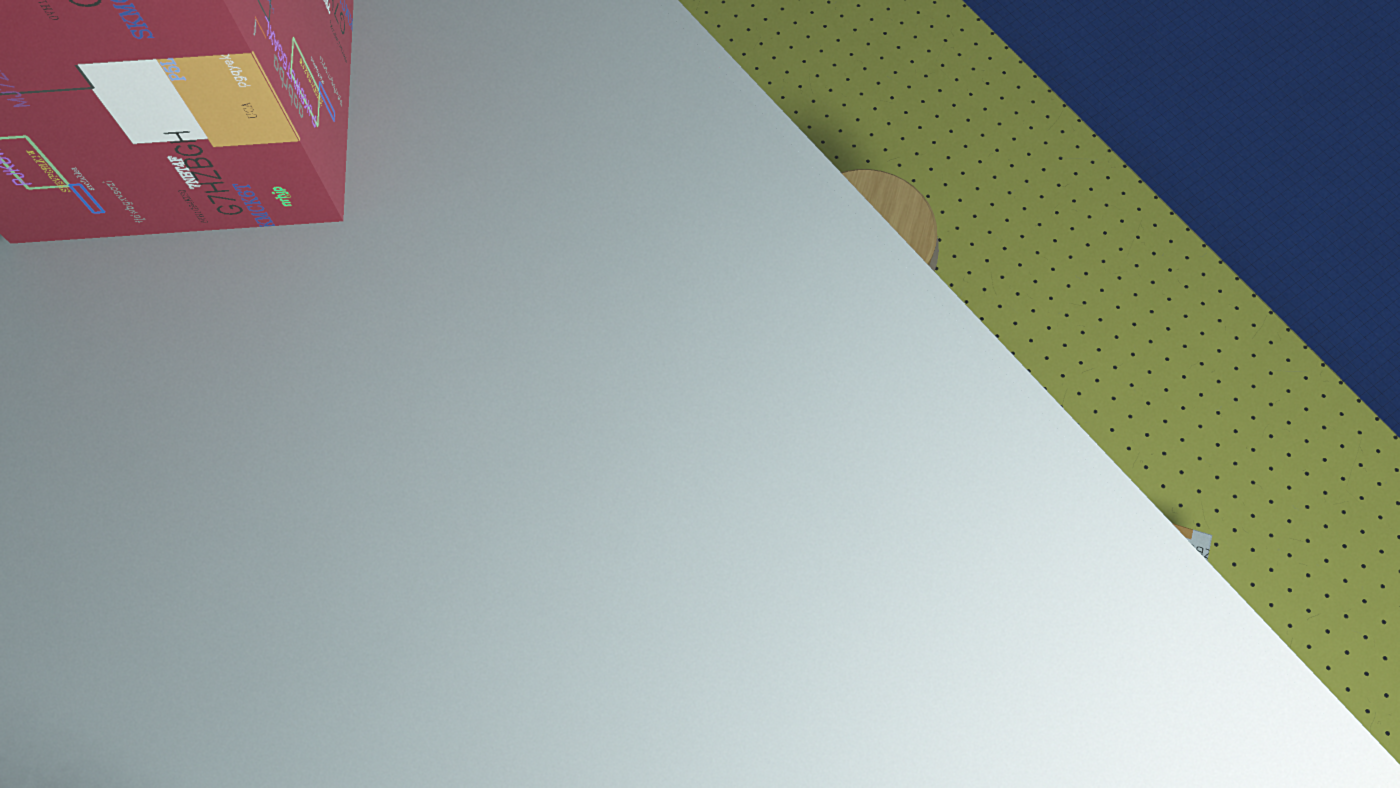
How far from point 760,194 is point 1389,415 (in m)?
1.420

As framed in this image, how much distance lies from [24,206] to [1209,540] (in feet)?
2.118

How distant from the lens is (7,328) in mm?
284

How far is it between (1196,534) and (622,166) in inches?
21.83

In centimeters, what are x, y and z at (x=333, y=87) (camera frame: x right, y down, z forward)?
(-8.1, -6.8, 29.0)

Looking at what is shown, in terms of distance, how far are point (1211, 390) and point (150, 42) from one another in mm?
764

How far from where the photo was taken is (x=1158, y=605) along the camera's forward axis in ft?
0.837

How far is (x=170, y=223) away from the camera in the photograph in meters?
0.287

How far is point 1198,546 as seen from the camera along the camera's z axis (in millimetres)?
742

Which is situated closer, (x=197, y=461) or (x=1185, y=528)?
(x=197, y=461)

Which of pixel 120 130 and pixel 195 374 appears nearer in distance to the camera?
pixel 120 130

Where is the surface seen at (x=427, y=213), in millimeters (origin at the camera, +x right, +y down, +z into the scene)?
(-60, -40, 292)

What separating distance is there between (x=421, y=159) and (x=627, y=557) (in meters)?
0.105

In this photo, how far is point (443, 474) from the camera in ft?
0.882

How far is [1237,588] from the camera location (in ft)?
2.655

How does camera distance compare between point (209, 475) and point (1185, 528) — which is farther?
point (1185, 528)

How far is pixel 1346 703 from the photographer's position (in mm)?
782

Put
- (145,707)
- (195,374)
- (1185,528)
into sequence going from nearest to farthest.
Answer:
(145,707)
(195,374)
(1185,528)

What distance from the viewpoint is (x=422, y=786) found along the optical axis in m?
0.245

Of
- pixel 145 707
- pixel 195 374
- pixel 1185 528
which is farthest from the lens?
pixel 1185 528

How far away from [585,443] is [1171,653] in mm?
122

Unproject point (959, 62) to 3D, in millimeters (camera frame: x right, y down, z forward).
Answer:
(189, -242, 962)

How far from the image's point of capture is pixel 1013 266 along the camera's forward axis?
0.898 m
